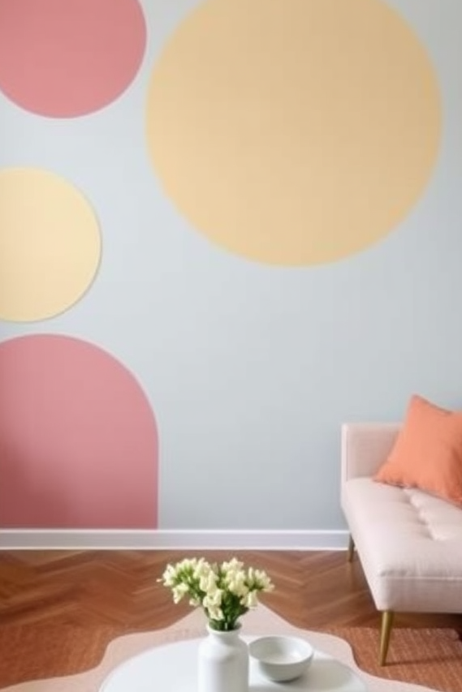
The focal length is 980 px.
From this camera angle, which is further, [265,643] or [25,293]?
[25,293]

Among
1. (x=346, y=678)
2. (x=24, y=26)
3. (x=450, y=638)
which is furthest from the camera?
(x=24, y=26)

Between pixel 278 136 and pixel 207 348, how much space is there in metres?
1.01

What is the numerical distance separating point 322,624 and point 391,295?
1482mm

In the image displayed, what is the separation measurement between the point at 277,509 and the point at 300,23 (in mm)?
2198

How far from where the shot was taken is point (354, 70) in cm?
430

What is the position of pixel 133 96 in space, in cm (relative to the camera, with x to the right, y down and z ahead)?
(-44, -112, 431)

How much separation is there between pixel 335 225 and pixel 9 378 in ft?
5.34

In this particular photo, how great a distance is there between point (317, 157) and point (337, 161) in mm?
89

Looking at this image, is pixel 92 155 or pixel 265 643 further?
pixel 92 155

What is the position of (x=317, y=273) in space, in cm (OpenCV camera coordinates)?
(39, -33, 441)

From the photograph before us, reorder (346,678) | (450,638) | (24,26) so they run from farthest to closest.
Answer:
1. (24,26)
2. (450,638)
3. (346,678)

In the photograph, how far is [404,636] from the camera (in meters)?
3.64

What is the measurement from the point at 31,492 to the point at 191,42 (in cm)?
216

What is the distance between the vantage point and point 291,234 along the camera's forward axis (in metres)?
4.38

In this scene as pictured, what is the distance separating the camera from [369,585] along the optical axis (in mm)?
3928

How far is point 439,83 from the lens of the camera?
4323 mm

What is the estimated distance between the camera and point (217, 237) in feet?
14.4

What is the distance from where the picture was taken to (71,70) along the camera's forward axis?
429 centimetres

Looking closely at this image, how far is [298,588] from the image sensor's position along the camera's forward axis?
4081mm

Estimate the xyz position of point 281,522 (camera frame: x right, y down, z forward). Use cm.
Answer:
(23, 79, 454)

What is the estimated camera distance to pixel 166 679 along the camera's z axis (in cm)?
260
